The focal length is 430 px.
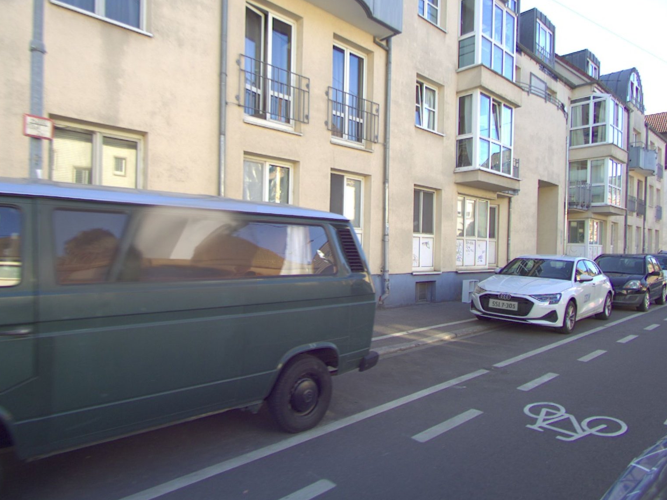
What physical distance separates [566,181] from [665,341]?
43.5 feet

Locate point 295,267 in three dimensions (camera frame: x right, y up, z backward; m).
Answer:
(-0.33, -0.14, -3.73)

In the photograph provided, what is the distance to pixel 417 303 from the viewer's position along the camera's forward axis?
36.5 ft

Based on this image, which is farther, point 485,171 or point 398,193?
point 485,171

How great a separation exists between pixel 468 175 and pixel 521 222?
210 inches

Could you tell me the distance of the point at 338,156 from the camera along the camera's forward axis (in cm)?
910

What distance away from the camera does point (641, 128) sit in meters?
27.4

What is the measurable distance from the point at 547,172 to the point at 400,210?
9.63 metres

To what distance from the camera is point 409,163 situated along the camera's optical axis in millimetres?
10876

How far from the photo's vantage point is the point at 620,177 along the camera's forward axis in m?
21.9

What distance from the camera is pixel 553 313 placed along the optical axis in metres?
8.22

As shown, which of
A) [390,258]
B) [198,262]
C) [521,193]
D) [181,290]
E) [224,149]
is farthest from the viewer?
[521,193]

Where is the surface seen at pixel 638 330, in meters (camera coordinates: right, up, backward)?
(5.73, -1.47, -8.74)

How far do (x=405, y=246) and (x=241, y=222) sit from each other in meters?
8.00

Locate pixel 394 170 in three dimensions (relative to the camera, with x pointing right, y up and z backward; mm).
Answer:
(1420, 1812, -10476)

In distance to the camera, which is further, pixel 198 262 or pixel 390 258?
pixel 390 258

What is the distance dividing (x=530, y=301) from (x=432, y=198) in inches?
157

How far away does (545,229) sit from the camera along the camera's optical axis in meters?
19.1

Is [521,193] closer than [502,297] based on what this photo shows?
No

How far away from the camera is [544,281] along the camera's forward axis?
28.2 feet

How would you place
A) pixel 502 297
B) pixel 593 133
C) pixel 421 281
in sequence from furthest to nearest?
pixel 593 133, pixel 421 281, pixel 502 297

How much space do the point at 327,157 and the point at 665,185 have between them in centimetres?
3230

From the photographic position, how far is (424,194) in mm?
11768
